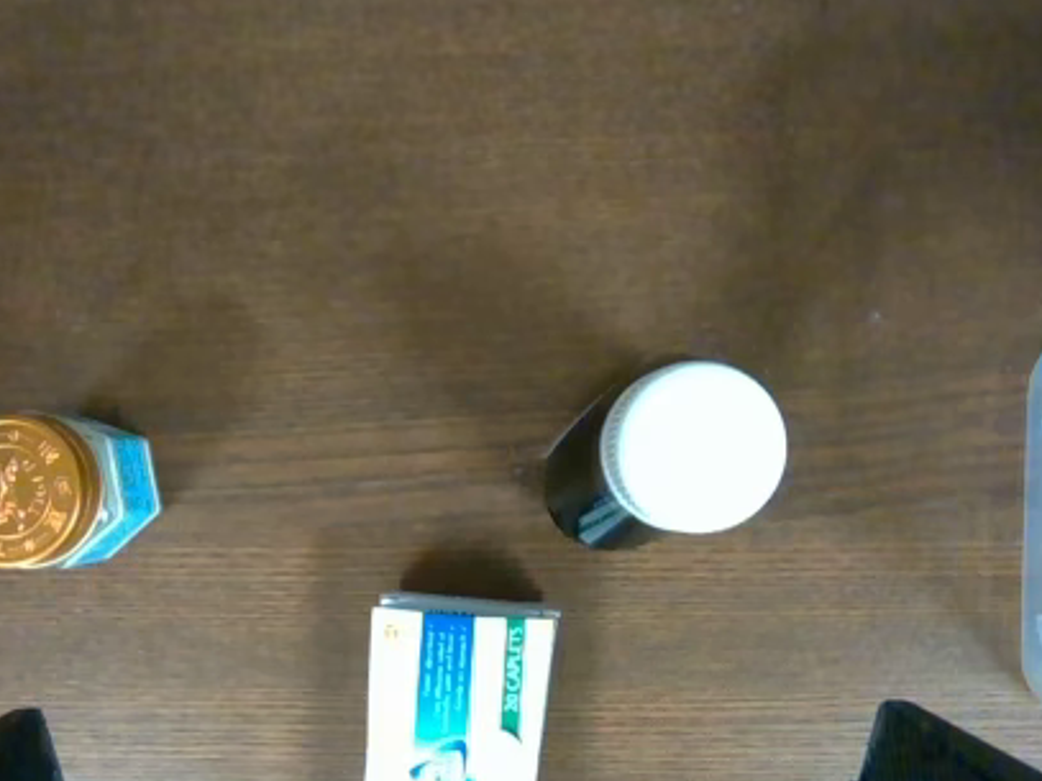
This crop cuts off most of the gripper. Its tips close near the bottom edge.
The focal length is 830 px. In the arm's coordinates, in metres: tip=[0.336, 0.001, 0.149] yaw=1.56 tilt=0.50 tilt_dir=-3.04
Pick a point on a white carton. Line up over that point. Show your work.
White carton: pixel (456, 649)
Where the gripper would land: (492, 601)
Offset right in the image: about -0.009 m
Offset up in the image: about -0.011 m
Image right, in the arm's axes = (cos(yaw), sin(yaw)) = (cos(1.56), sin(1.56)) = (0.011, 1.000)
Image up, in the arm's axes = (-sin(yaw), cos(yaw)) = (-1.000, 0.011)
Move = offset right * image right + offset up * image up = -0.009 * (0.011, 1.000) + (-0.011) * (-1.000, 0.011) = (0.011, -0.009) m
New position = tip + move = (0.336, 0.001) + (0.011, -0.009) = (0.347, -0.008) m
Length of the move = sqrt(0.011^2 + (-0.009)^2) = 0.014 m
Lined up to begin with (within 0.02 m)? 0.014 < 0.02, so yes
